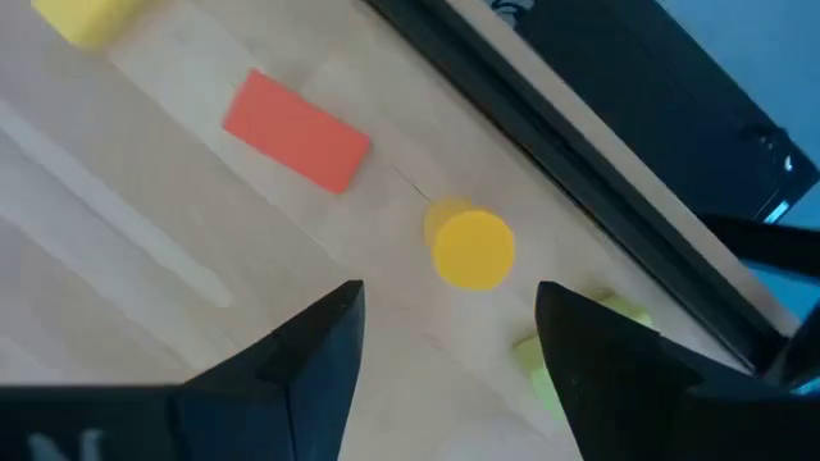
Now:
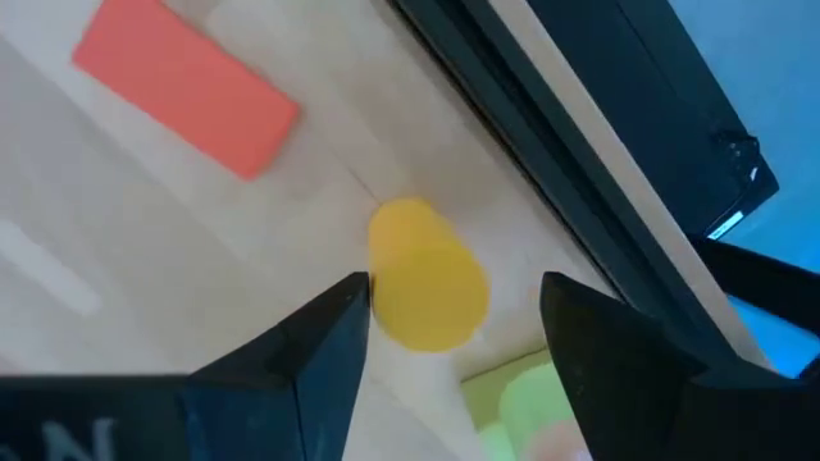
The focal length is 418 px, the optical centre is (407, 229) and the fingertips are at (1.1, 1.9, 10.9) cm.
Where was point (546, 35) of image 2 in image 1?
[538, 61]
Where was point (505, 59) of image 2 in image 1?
[509, 83]
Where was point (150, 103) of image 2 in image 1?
[272, 148]
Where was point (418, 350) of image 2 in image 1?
[462, 286]
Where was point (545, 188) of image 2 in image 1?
[563, 183]
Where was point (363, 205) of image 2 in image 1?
[419, 205]
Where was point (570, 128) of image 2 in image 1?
[568, 128]
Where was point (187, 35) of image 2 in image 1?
[294, 99]
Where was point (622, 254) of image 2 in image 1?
[640, 235]
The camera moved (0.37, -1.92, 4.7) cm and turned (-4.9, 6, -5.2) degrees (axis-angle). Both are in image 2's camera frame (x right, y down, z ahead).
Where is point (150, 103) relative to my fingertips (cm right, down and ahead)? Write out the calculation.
Match in image 1: (272, 148)
Lens distortion: small
Corrected for the turn = (272, 148) rotated by (4.9, -6, 5.2) degrees = (228, 91)
Disparity in x = 228 - 150 = 78 px
Pixels from centre = 228 - 407 = -179 px
Depth = (focal length * move right - pixels from centre * move ahead) / disparity = (418 * 0.37 - (-179) * 4.7) / 78 = (154.66 - (-841.3)) / 78 = 995.96 / 78 = 12.8 cm
Right of the camera = (x - centre x) * depth / focal length = (150 - 407) * 12.8 / 418 = -7.9 cm
Down from the camera = (y - centre y) * depth / focal length = (103 - 229) * 12.8 / 418 = -3.9 cm
From the fingertips = (right, down, depth) - fingertips = (-7.9, -3.9, 12.8) - (1.1, 1.9, 10.9) = (-9.0, -5.8, 1.9) cm
If I closed now, would that point be between the fingertips? no
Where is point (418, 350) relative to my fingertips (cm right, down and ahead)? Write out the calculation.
Match in image 1: (462, 286)
Lens distortion: small
Corrected for the turn = (462, 286) rotated by (4.9, -6, 5.2) degrees = (414, 252)
Disparity in y = 252 - 350 = -98 px
Pixels from centre = 252 - 229 = 23 px
Depth = (focal length * move down - pixels from centre * move ahead) / disparity = (418 * (-1.92) - 23 * 4.7) / (-98) = (-802.56 - 108.1) / (-98) = -910.66 / (-98) = 9.3 cm
Right of the camera = (x - centre x) * depth / focal length = (418 - 407) * 9.3 / 418 = 0.2 cm
Down from the camera = (y - centre y) * depth / focal length = (350 - 229) * 9.3 / 418 = 2.7 cm
From the fingertips = (right, down, depth) - fingertips = (0.2, 2.7, 9.3) - (1.1, 1.9, 10.9) = (-0.9, 0.8, -1.6) cm
If I closed now, would that point be between the fingertips? yes
